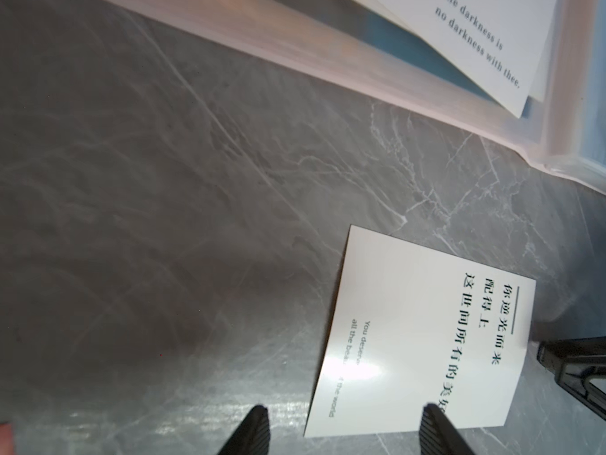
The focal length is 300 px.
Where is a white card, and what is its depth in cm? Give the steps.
Location: (430, 328)
Edges: (407, 431), (446, 254)
Span in the image = √((446 - 407)² + (431 - 254)²) = 181 px
Actual span ≈ 9.3 cm
Depth = focal length × actual span / span in the image = 300 × 9.3 / 181 = 15.4 cm
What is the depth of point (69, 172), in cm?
9.3
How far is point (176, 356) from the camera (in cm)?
11.1
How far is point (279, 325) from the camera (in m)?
0.127
